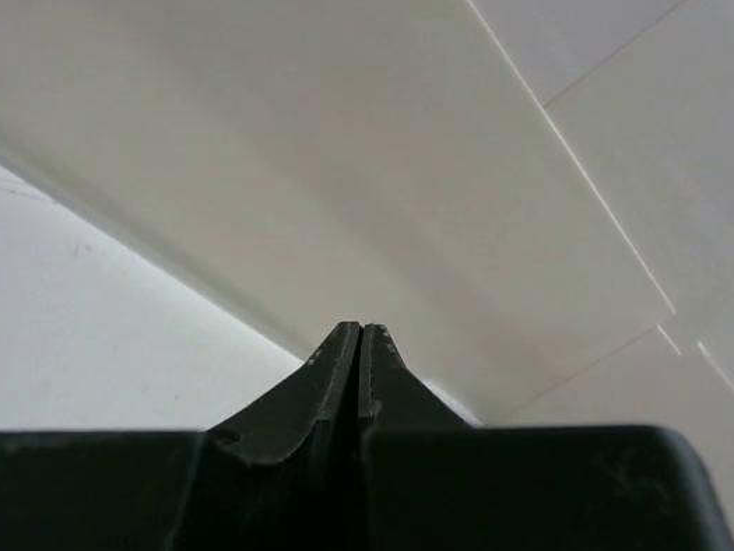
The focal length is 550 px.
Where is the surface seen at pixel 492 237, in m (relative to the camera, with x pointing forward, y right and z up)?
(0.844, 0.196, 0.060)

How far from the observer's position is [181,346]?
71.0 cm

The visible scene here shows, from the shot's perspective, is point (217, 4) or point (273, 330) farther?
point (273, 330)

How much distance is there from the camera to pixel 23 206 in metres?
0.636

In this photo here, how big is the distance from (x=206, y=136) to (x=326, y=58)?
183 millimetres

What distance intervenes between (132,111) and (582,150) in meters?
0.601

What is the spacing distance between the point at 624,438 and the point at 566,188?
828 mm

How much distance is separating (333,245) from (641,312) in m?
0.583

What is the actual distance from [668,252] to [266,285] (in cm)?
66.1

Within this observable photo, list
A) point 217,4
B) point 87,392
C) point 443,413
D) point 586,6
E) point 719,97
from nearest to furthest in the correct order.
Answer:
point 443,413
point 87,392
point 217,4
point 586,6
point 719,97

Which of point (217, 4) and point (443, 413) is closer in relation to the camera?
point (443, 413)

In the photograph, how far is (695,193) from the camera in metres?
0.820

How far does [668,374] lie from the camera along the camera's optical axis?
0.979 m

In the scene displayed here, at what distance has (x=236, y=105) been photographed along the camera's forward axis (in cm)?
67.5

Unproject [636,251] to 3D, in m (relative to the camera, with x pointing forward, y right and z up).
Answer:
(0.885, 0.444, 0.040)

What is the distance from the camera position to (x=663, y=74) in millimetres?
707

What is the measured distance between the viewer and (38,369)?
1.745 ft

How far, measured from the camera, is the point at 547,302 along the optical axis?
3.099 feet

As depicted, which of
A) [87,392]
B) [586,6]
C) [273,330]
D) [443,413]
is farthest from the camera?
[273,330]

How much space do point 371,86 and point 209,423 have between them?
460mm

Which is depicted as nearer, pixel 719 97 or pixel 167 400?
pixel 167 400

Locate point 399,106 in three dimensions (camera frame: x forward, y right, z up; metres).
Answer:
(0.696, 0.041, 0.216)

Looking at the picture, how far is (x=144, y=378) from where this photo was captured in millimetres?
630
